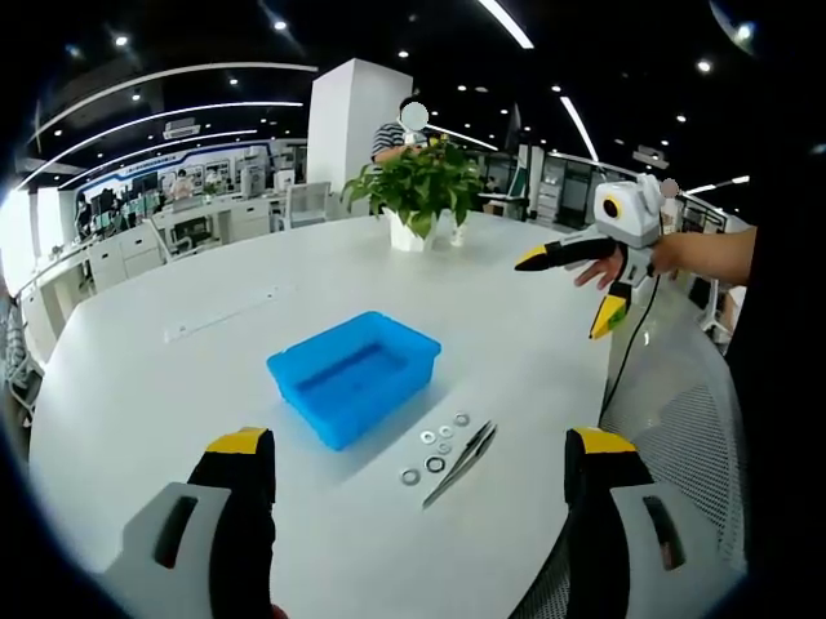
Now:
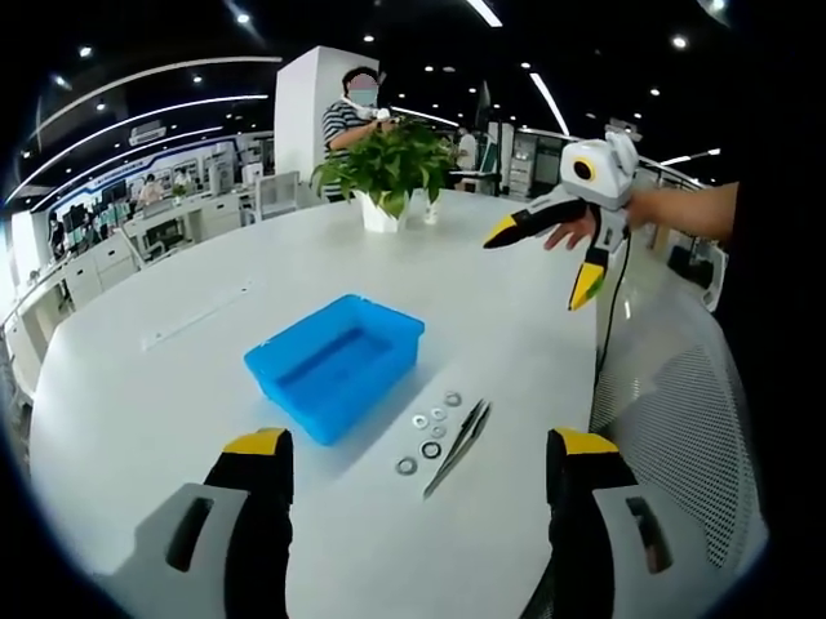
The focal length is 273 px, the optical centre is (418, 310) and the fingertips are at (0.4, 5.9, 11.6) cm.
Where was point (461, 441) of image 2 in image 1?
[465, 459]
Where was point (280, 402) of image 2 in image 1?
[297, 406]
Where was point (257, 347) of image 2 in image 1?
[280, 353]
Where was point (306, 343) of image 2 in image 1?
[327, 353]
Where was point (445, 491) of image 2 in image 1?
[445, 502]
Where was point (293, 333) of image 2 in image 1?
[316, 342]
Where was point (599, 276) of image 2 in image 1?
[621, 308]
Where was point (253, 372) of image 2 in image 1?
[274, 375]
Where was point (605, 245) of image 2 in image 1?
[629, 280]
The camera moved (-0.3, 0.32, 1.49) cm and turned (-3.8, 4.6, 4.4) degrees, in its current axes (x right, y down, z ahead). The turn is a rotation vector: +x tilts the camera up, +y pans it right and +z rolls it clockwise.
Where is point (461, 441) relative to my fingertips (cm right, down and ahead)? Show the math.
Same point in image 1: (465, 459)
Lens distortion: too large to triangulate
Estimated depth: about 23.1 cm
Right of the camera: about 4.0 cm
Down from the camera: about 12.2 cm
From the fingertips = (right, down, depth) - fingertips = (4.0, 12.2, 23.1) - (0.4, 5.9, 11.6) = (3.6, 6.3, 11.5) cm
Would the fingertips close on that exact spot? no
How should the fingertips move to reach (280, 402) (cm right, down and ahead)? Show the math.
Same point in image 1: (297, 406)
Lens distortion: too large to triangulate
Estimated depth: about 22.1 cm
Right of the camera: about -12.8 cm
Down from the camera: about 8.6 cm
From the fingertips = (right, down, depth) - fingertips = (-12.8, 8.6, 22.1) - (0.4, 5.9, 11.6) = (-13.2, 2.7, 10.5) cm
Would the fingertips close on that exact spot? no
